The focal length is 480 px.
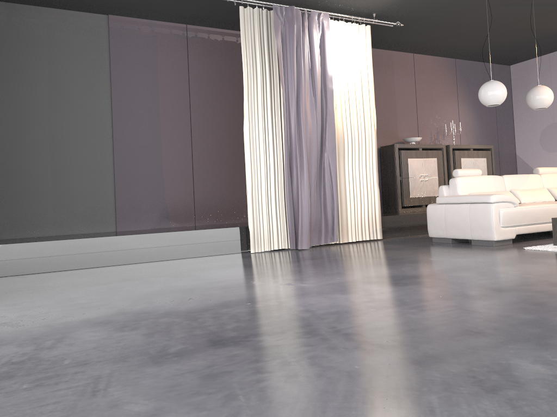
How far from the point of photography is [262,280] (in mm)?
3519

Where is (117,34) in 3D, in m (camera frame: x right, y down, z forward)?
(-2.02, -1.88, 6.03)

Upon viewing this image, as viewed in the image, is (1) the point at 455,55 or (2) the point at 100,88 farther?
(1) the point at 455,55

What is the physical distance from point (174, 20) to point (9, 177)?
9.19ft

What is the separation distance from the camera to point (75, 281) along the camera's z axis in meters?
3.93

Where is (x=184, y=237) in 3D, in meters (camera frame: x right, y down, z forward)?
(-1.03, 0.58, 5.26)

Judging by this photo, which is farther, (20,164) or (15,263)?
(20,164)

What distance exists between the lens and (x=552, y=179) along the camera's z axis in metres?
6.43

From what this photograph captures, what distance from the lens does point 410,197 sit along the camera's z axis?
7541 millimetres

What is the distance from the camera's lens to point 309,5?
6009 mm

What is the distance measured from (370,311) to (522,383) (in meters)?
1.01

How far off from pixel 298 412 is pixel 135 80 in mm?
5508

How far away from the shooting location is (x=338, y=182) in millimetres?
6013

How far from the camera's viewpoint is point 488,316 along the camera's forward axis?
7.17 ft

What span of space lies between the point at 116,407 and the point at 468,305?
176 cm

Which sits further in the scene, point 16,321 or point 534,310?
point 16,321

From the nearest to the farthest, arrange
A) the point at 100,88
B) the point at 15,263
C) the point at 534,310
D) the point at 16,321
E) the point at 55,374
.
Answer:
the point at 55,374, the point at 534,310, the point at 16,321, the point at 15,263, the point at 100,88

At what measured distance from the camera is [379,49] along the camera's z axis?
26.1 feet

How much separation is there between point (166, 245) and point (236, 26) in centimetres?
324

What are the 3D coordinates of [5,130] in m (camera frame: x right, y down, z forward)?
(-3.08, -0.61, 5.43)

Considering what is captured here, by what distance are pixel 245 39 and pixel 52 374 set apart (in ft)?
14.9

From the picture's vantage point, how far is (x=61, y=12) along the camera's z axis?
5765 millimetres

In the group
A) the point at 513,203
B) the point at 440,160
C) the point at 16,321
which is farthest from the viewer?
the point at 440,160
